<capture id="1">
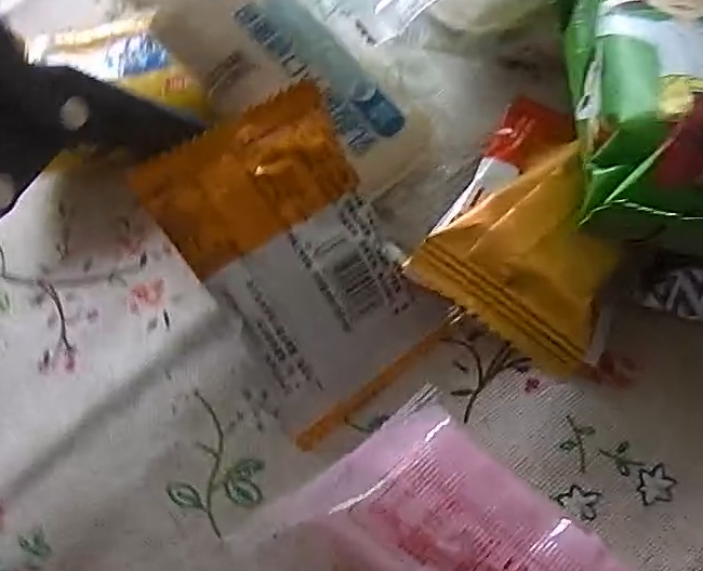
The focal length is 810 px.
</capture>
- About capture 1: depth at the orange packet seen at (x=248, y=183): 7.4 inches
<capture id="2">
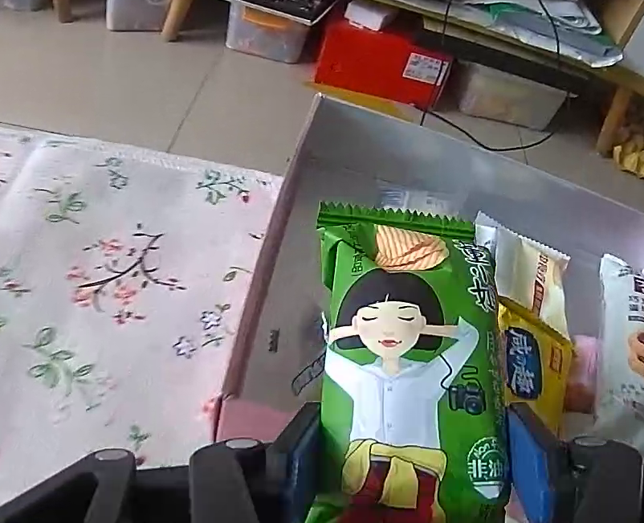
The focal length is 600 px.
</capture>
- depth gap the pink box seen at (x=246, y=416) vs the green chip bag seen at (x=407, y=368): 2.2 inches
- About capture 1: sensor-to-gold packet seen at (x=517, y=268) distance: 6.6 inches
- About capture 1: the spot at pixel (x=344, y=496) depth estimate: 5.1 inches
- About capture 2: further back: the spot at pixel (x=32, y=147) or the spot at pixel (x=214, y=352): the spot at pixel (x=32, y=147)
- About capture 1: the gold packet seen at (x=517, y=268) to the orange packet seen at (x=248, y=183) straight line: 2.6 inches
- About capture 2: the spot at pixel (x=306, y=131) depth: 11.7 inches
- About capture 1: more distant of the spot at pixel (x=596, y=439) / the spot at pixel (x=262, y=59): the spot at pixel (x=262, y=59)
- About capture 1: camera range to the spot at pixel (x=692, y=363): 7.1 inches
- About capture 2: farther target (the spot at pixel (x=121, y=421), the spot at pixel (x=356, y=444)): the spot at pixel (x=121, y=421)
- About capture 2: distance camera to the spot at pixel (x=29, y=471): 7.8 inches
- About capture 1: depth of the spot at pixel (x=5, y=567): 6.8 inches
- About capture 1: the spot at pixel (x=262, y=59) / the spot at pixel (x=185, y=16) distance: 1.1 inches
